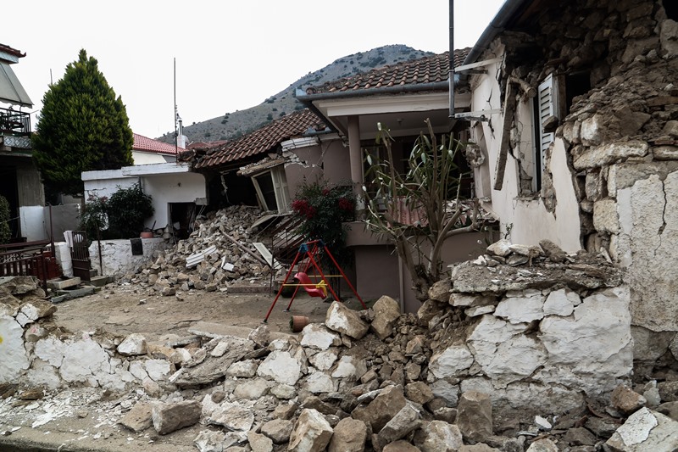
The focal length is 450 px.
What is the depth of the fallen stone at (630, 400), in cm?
344.3
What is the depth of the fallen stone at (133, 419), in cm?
430.5
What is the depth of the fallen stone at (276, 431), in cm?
378.7
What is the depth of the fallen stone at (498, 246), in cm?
423.4
